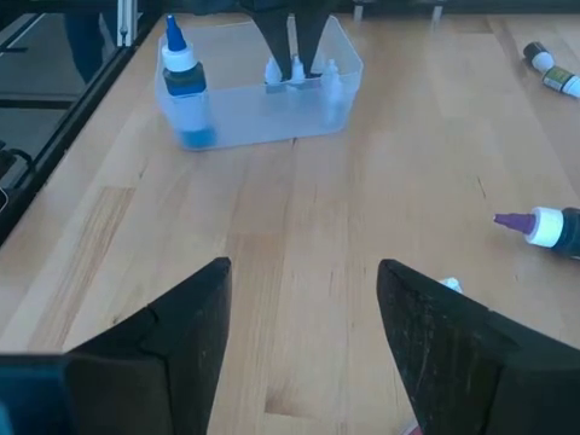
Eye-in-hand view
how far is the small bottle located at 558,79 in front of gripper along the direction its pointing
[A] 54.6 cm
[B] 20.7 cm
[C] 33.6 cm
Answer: C
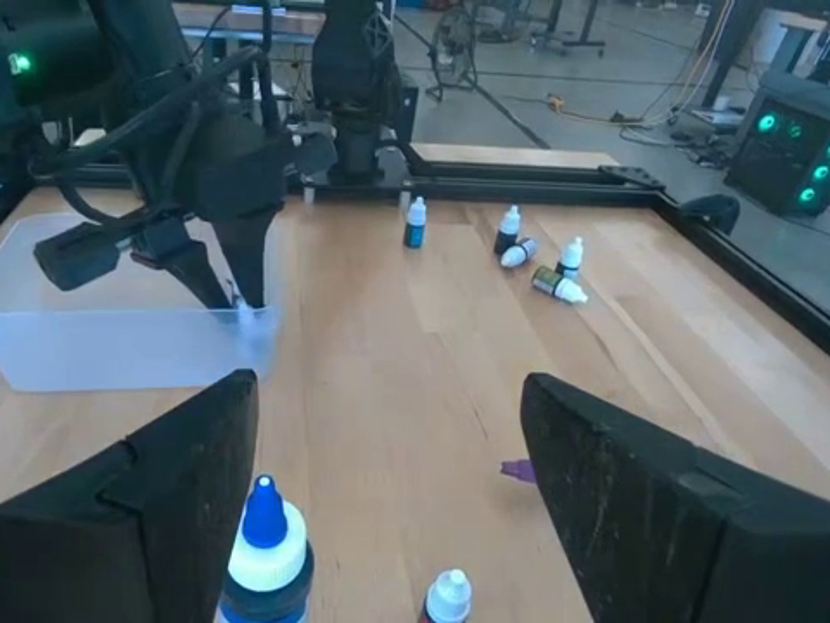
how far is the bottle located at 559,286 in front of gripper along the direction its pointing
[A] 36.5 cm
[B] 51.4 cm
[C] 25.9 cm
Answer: A
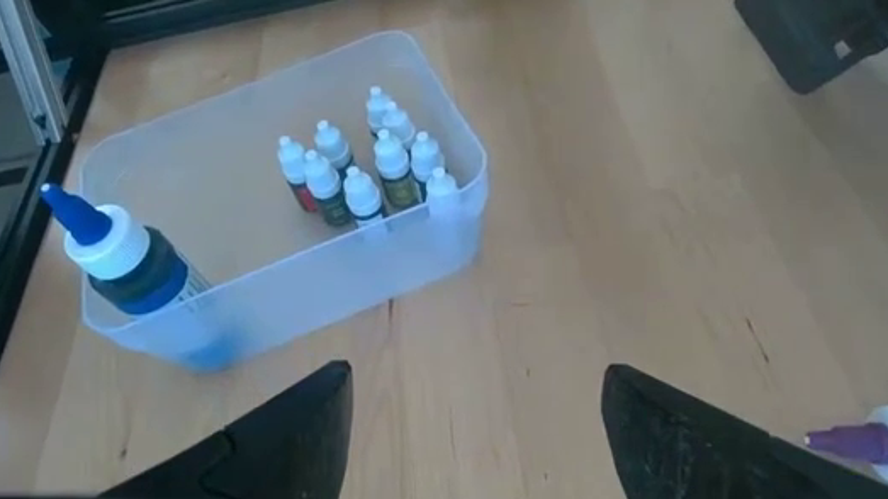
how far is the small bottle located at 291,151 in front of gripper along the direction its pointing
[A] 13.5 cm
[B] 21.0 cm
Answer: B
